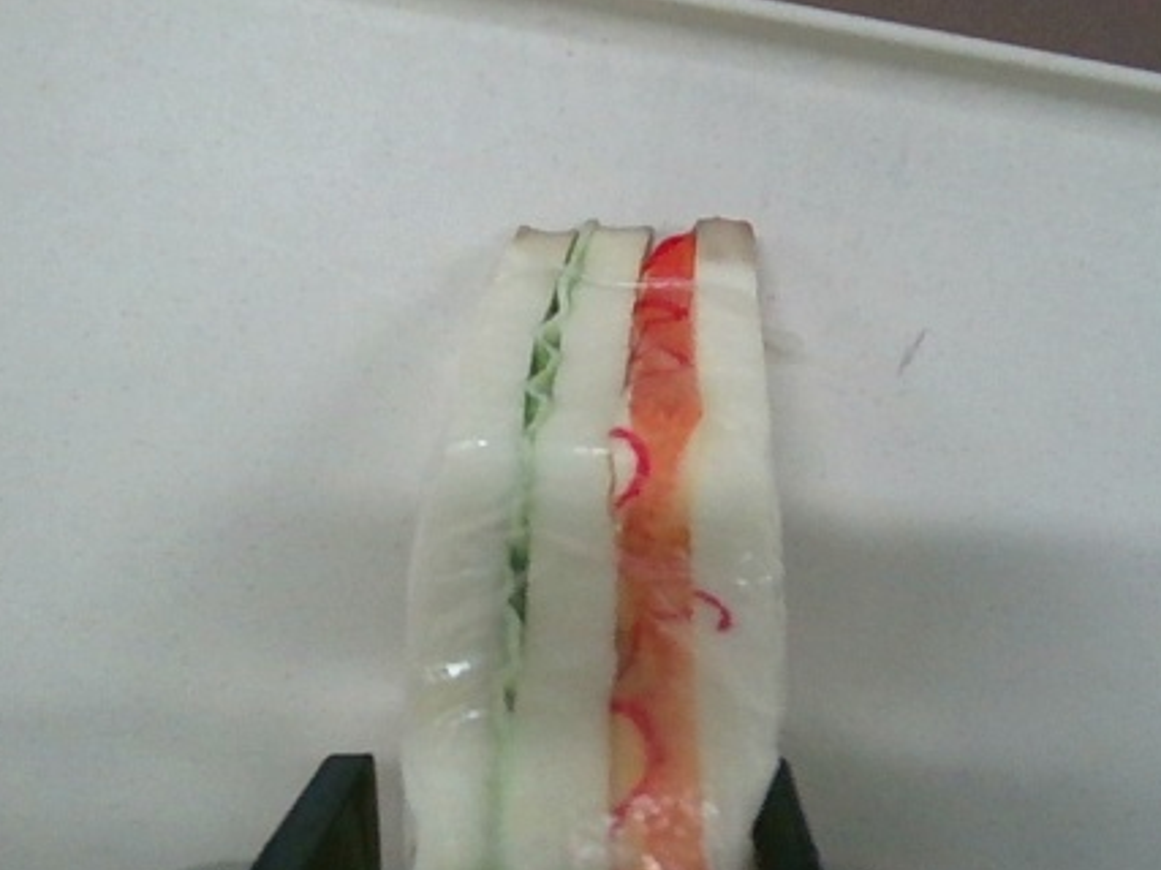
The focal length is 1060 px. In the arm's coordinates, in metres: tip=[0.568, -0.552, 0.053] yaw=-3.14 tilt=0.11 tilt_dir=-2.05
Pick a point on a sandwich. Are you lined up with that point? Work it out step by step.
Sandwich: pixel (594, 670)
Going straight down, the gripper lands at: (562, 803)
Gap right in the image ≈ 0.005 m
Gap up in the image ≈ 0.027 m
Image right, in the arm's axes = (cos(yaw), sin(yaw)) = (cos(-3.14), sin(-3.14)) = (-1.000, -0.002)
Image up, in the arm's axes = (-sin(yaw), cos(yaw)) = (0.002, -1.000)
Move = gap right × image right + gap up × image up = 0.005 × (-1.000, -0.002) + 0.027 × (0.002, -1.000) = (-0.005, -0.027) m
New position = tip + move = (0.568, -0.552) + (-0.005, -0.027) = (0.563, -0.579) m
Distance to move = √((-0.005)² + (-0.027)²) = 0.027 m
Lined up (within 0.02 m)? 0.027 ≥ 0.02, so no
